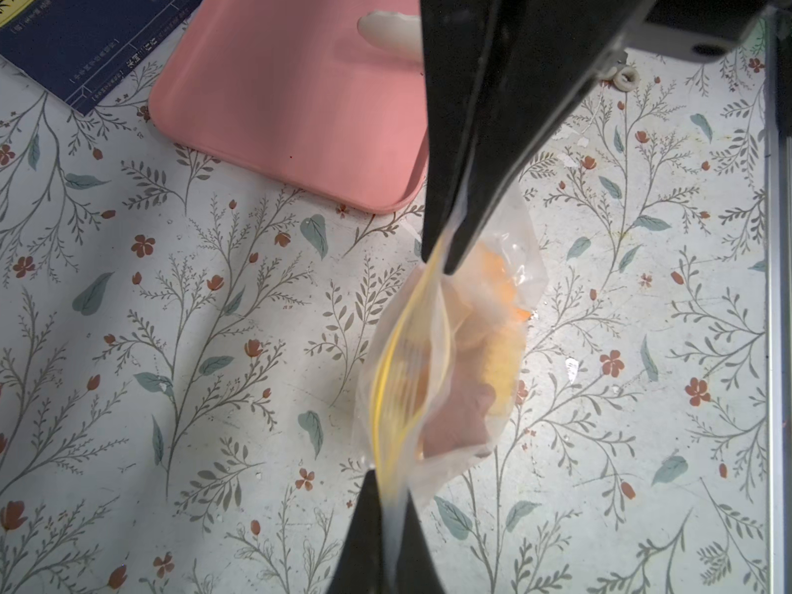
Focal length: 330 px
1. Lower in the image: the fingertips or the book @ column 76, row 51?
the fingertips
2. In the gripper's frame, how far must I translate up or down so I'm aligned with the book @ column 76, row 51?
up: 13.3 centimeters
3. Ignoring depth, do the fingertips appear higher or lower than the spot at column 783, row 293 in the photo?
lower
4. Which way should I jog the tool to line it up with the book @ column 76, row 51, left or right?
left
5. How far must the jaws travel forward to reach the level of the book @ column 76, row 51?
25.7 centimeters
